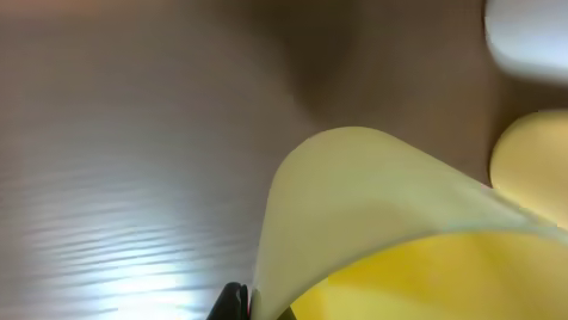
- depth of pixel x=491, y=37
A) 33.6 inches
B) 17.2 inches
C) 4.5 inches
D) 8.8 inches
- D)
- distance from pixel x=270, y=293 to pixel x=4, y=114?
A) 11.7 inches
B) 7.3 inches
- B)
- I'm wondering how far pixel x=123, y=62 is from pixel x=161, y=289.
A) 3.0 inches
B) 5.2 inches
C) 1.0 inches
D) 1.7 inches
- B)
